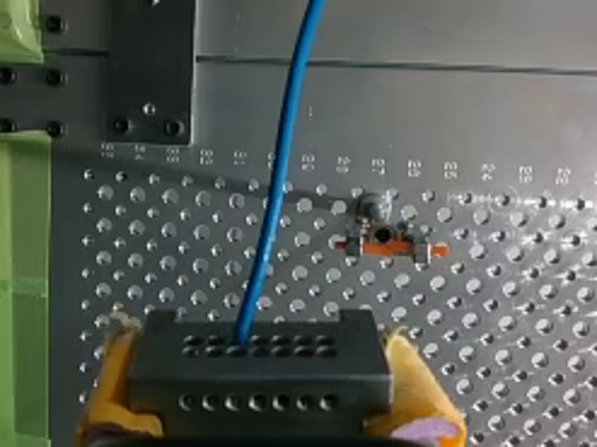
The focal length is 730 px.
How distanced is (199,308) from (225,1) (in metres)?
0.178

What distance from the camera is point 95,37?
1.381 ft

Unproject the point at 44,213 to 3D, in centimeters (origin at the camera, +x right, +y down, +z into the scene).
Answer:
(-15.4, -0.6, 43.4)

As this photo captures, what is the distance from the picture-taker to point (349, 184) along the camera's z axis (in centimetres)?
42.3

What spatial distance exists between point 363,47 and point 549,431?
0.807 feet

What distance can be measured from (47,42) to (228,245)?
0.521 feet

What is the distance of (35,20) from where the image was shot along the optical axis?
1.384ft

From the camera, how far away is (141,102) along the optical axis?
42.0 cm

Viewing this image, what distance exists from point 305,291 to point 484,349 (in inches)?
4.27

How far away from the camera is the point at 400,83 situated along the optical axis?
0.415 meters

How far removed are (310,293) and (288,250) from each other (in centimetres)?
2.9

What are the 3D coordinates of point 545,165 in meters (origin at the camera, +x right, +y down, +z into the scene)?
(0.136, -0.032, 0.416)

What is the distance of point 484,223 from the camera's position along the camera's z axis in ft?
1.381

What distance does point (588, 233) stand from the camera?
0.419 m

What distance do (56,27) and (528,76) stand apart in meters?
0.267

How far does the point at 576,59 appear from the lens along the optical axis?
1.343ft

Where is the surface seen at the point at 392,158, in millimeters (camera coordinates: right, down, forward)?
(53, -37, 420)

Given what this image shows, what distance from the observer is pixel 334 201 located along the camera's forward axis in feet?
1.392
